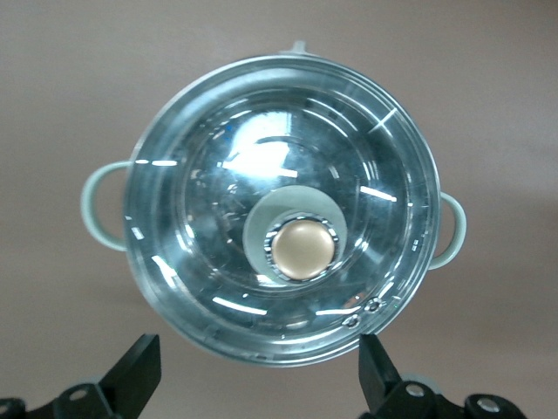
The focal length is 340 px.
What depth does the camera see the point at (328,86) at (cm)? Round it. ~26 cm
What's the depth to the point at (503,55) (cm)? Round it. ~38 cm
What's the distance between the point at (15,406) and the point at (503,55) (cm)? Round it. ~49 cm
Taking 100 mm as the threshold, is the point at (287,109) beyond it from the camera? yes
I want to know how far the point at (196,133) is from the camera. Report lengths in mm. ~261 mm
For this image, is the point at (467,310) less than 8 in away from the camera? no
